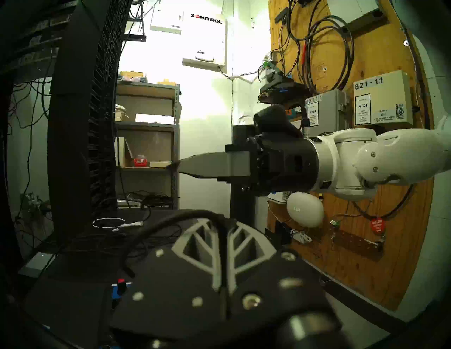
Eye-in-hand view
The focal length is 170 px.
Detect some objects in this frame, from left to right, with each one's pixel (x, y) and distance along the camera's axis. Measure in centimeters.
1. metal shelving unit: [140, 89], 144.7 cm
2. red plastic object: [141, 161], 144.3 cm
3. white Sonitrol alarm box: [203, 38], 172.1 cm
4. white oval device: [305, 209], 102.6 cm
5. gray utility box: [326, 111], 85.6 cm
6. black cable: [341, 83], 82.4 cm

